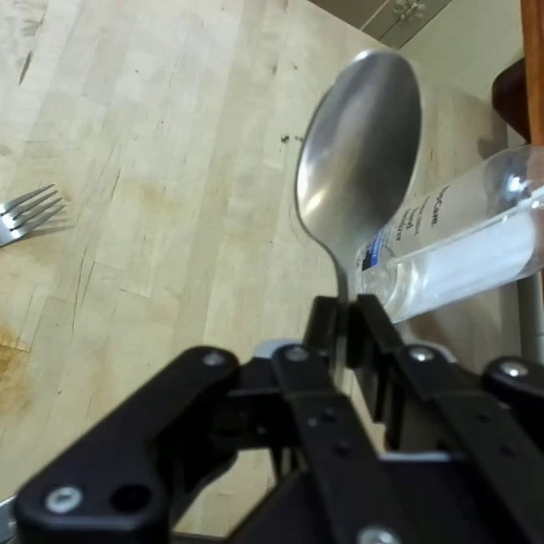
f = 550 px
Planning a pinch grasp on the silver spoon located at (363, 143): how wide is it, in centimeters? 3.4 cm.
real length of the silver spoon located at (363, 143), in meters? 0.057 m.
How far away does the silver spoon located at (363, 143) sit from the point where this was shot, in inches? 6.2 in.
